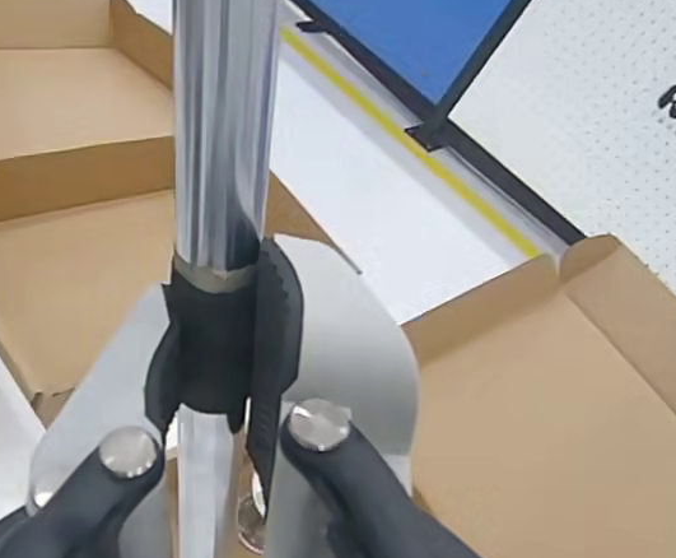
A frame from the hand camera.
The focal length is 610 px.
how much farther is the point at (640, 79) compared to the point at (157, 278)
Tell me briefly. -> Just about 140.4 cm.
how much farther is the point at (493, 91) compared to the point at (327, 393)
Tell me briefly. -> Just about 205.8 cm.
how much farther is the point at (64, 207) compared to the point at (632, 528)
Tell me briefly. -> Just about 7.9 cm.
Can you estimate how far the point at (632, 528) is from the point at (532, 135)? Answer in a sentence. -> They're about 184.6 cm apart.
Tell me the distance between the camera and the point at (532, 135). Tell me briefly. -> 211.7 cm or so.
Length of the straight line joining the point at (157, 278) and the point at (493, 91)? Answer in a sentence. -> I'd say 188.2 cm.
